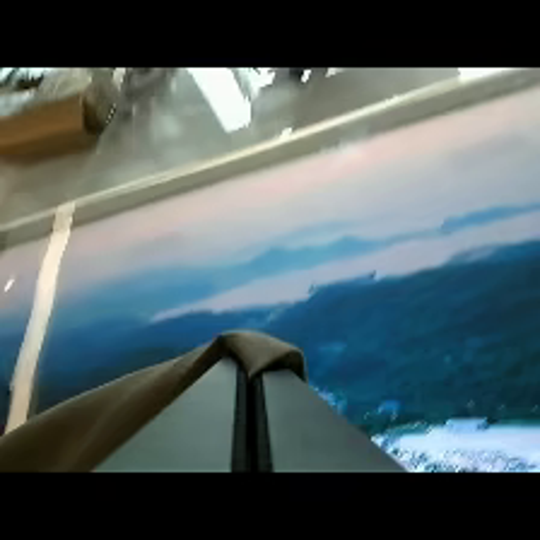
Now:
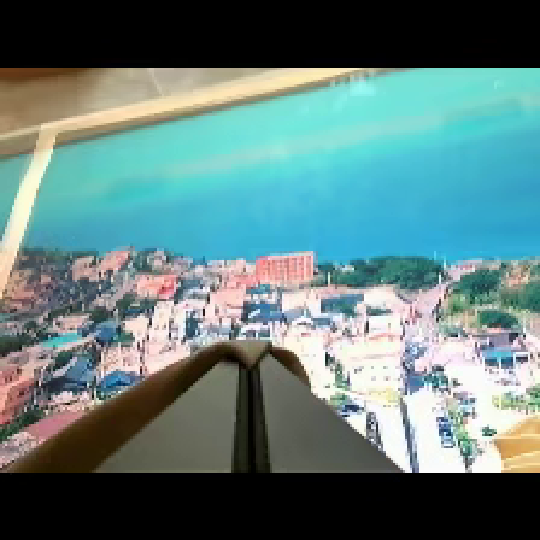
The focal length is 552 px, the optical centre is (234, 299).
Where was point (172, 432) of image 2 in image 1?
on the gripper
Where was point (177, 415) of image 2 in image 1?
on the gripper
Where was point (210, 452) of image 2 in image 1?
on the gripper
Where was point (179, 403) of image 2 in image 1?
on the gripper
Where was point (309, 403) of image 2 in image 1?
on the gripper
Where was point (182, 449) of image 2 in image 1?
on the gripper
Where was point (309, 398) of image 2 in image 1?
on the gripper
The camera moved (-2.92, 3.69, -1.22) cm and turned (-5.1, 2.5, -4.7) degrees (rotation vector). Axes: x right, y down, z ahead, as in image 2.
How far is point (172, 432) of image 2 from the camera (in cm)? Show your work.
In image 1: it moves with the camera, so can't triangulate
Depth: about 11.1 cm
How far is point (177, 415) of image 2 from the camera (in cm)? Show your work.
In image 1: it moves with the camera, so can't triangulate
Depth: about 11.8 cm
